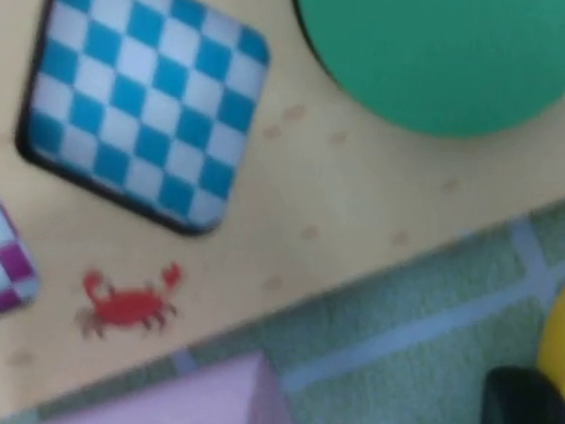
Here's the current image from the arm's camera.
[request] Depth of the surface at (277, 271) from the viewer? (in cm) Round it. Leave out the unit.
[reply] 11
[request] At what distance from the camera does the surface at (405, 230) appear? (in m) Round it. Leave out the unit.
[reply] 0.11
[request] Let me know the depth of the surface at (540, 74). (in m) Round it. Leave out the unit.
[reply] 0.09
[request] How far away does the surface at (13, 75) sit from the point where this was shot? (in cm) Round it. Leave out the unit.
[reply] 10
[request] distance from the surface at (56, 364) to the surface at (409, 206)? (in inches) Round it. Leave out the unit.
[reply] 2
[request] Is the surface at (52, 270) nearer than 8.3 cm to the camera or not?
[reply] No
